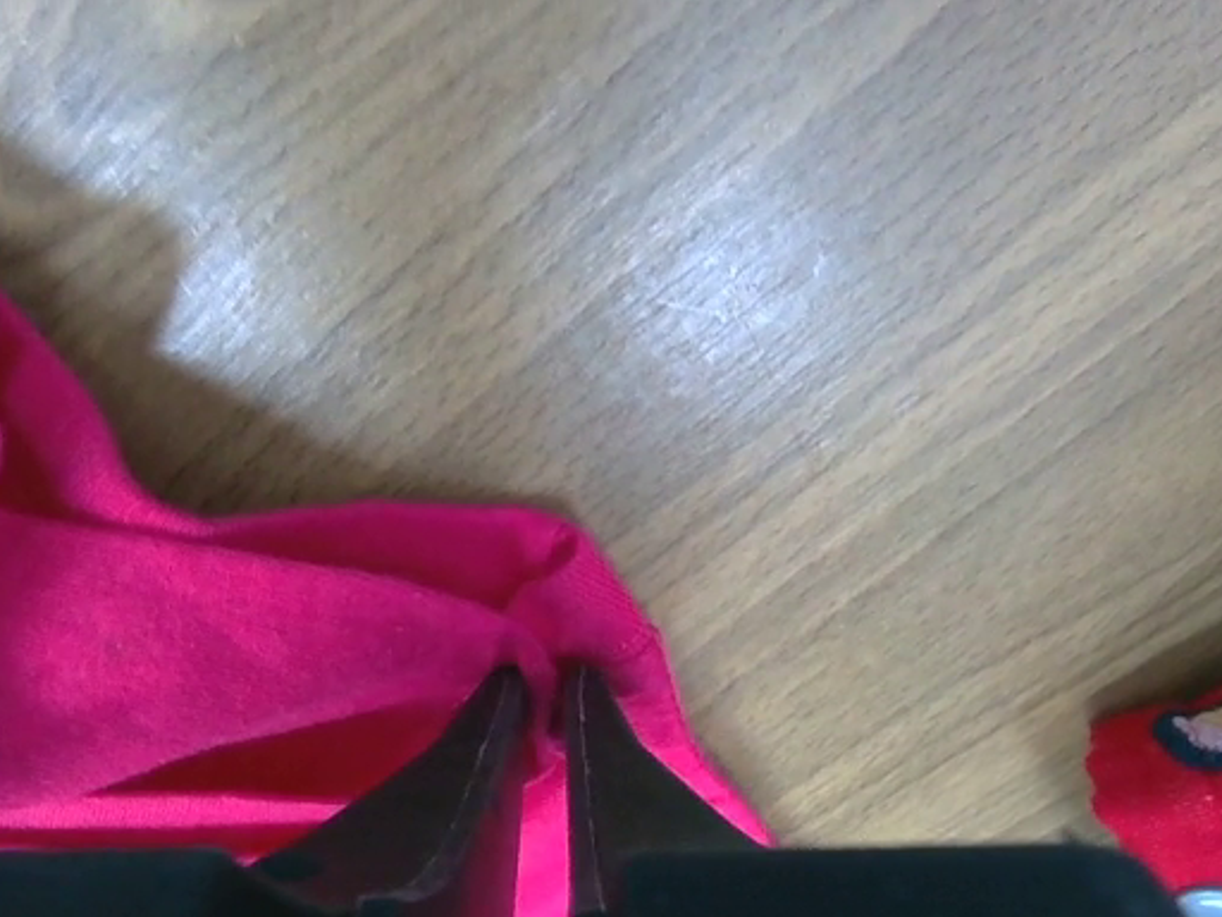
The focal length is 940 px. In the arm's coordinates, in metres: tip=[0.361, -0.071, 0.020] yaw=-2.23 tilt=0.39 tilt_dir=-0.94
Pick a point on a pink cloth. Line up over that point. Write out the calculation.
Pink cloth: at (63, 662)
Where the gripper would land: (540, 663)
Error right in the image ≈ -0.066 m
Error up in the image ≈ 0.017 m
Image right, in the arm's axes = (cos(yaw), sin(yaw)) = (cos(-2.23), sin(-2.23)) = (-0.612, -0.790)
Image up, in the arm's axes = (-sin(yaw), cos(yaw)) = (0.790, -0.612)
Move = error right × image right + error up × image up = -0.066 × (-0.612, -0.790) + 0.017 × (0.790, -0.612) = (0.054, 0.042) m
New position = tip + move = (0.361, -0.071) + (0.054, 0.042) = (0.415, -0.029) m
Length of the move = √(0.054² + 0.042²) = 0.068 m
Lined up before moving (within 0.02 m)? 0.068 ≥ 0.02, so no
